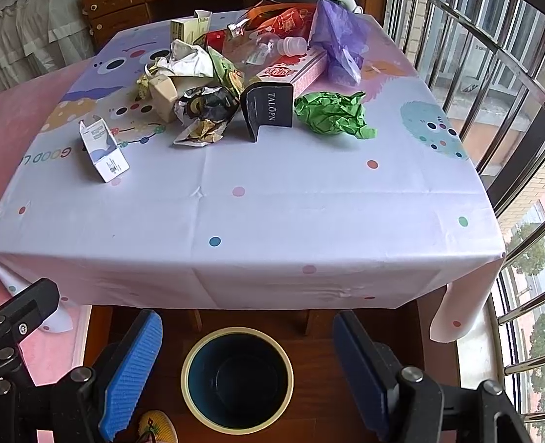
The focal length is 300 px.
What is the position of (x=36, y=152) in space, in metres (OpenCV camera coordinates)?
(-0.389, -0.121, 0.379)

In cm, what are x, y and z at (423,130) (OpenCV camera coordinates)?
(21.1, -12.6, 36.9)

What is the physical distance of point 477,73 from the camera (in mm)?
1346

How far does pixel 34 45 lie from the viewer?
109.8cm

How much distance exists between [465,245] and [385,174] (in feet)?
0.397

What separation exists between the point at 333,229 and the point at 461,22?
2.474ft

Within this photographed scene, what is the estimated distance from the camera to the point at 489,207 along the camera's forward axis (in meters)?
0.301

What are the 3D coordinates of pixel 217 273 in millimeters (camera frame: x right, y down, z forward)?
(-53, 50, 284)

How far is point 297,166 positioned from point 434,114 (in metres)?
0.251

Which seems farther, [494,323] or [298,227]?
[494,323]

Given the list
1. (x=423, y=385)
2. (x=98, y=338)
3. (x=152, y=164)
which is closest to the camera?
(x=423, y=385)

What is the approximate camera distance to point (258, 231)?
288 mm

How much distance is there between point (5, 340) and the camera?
0.079 m

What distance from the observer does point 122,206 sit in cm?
30.9

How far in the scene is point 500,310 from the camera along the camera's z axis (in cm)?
55.1

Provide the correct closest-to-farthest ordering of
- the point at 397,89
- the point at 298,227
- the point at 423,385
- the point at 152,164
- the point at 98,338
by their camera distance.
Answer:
1. the point at 423,385
2. the point at 298,227
3. the point at 152,164
4. the point at 397,89
5. the point at 98,338

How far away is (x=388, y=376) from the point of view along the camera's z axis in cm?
7.5

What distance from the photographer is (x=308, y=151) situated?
0.344 meters

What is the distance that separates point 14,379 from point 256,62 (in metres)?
0.462

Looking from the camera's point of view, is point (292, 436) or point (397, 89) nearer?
point (397, 89)

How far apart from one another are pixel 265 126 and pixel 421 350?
2.629 feet

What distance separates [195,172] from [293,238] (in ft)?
0.449

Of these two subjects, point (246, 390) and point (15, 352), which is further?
point (246, 390)
